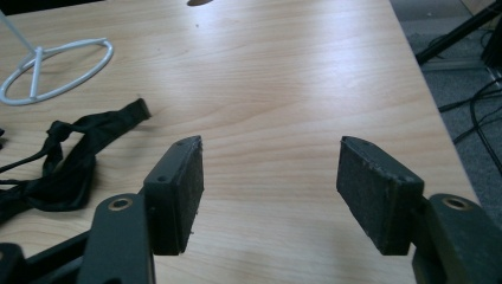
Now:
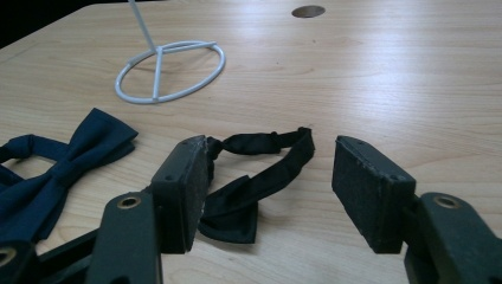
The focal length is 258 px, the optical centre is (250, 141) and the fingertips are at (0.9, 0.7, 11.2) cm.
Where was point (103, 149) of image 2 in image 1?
out of view
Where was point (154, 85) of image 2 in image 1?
[32, 86]
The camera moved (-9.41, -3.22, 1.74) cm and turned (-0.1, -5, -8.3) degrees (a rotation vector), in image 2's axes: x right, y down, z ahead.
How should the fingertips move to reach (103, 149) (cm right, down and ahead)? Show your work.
Match in image 1: out of view, so can't triangulate
Depth by eye ≈ 21.2 cm
Right of the camera = (x - centre x) · depth / focal length = (103 - 250) · 21.2 / 258 = -12.1 cm
Down from the camera = (y - centre y) · depth / focal length = (149 - 141) · 21.2 / 258 = 0.7 cm
From the fingertips = (right, down, depth) - fingertips = (-12.1, 0.7, 21.2) - (0.9, 0.7, 11.2) = (-13.0, 0.0, 10.0) cm
Would the fingertips close on that exact spot? no
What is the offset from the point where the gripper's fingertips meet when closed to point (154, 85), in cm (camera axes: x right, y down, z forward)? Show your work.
Match in image 1: (32, 86)
Lens distortion: small
Without the rotation = (32, 86) rotated by (0.1, 5, 8.3) degrees = (77, 62)
Parallax in x = 77 - 154 = -77 px
Pixels from centre = 77 - 250 = -173 px
Depth = (focal length · move right - pixels from centre · move ahead) / parallax = (258 · (-9.41) - (-173) · 1.74) / (-77) = (-2427.78 - (-301.02)) / (-77) = -2126.76 / (-77) = 27.6 cm
Right of the camera = (x - centre x) · depth / focal length = (154 - 250) · 27.6 / 258 = -10.3 cm
Down from the camera = (y - centre y) · depth / focal length = (85 - 141) · 27.6 / 258 = -6.0 cm
From the fingertips = (right, down, depth) - fingertips = (-10.3, -6.0, 27.6) - (0.9, 0.7, 11.2) = (-11.2, -6.7, 16.4) cm
Would the fingertips close on that exact spot? no
